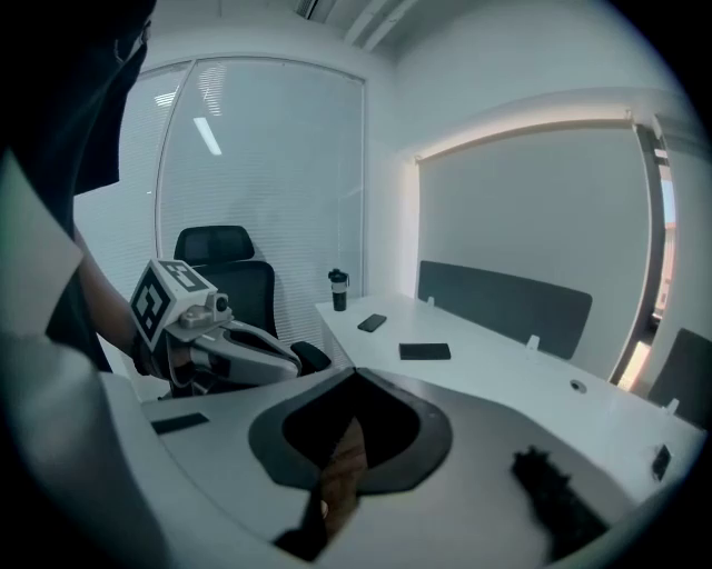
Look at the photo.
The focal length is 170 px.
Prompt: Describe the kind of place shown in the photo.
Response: It looks like an office room with pale walls and a glass partition.

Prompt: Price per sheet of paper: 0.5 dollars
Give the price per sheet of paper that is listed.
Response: 0.5 dollars

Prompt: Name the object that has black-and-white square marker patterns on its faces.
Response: It is a white cube with printed markers, mounted on a hand-held device.

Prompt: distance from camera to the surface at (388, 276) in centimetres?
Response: about 116.1 centimeters

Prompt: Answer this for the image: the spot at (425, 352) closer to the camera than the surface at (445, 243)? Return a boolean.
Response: true

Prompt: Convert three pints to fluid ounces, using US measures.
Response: 48 fluid ounces

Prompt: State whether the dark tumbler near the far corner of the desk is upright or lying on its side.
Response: The tumbler is standing upright.

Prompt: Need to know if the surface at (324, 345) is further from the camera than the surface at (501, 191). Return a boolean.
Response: true

